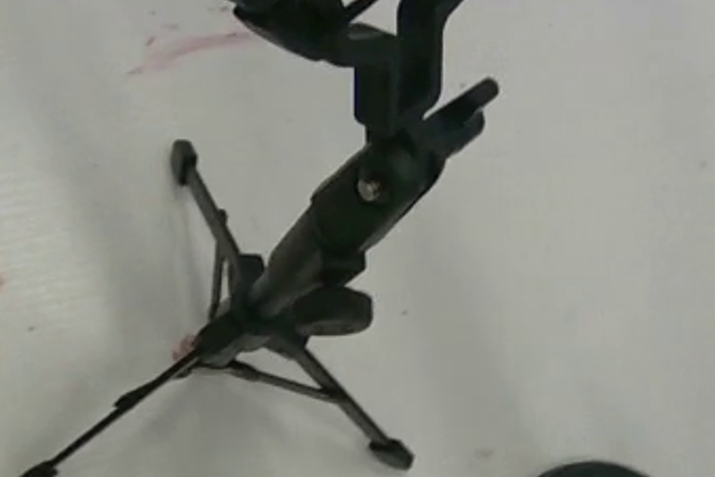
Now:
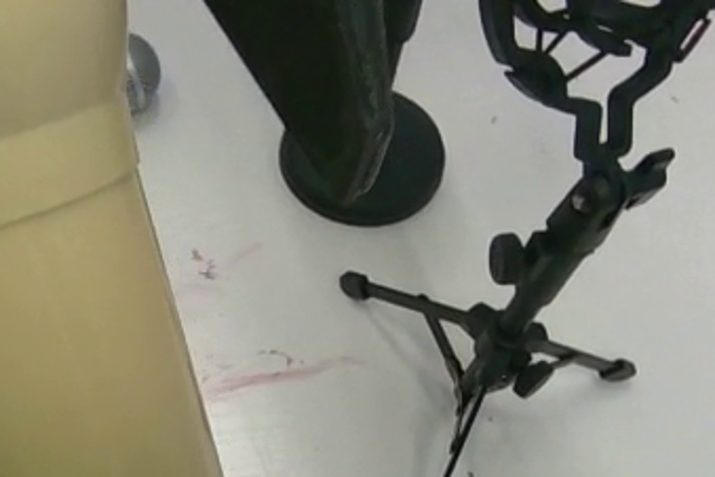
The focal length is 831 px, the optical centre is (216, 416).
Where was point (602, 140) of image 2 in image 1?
moved
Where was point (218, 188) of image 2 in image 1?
out of view
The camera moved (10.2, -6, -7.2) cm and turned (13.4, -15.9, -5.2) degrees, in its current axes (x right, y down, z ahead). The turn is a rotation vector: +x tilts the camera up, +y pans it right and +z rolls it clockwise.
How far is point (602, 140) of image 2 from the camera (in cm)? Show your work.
Same point in image 1: it moved, so can't triangulate
Depth ≈ 31.5 cm
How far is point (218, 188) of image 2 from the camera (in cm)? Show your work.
Same point in image 1: out of view, so can't triangulate
Depth ≈ 55.1 cm
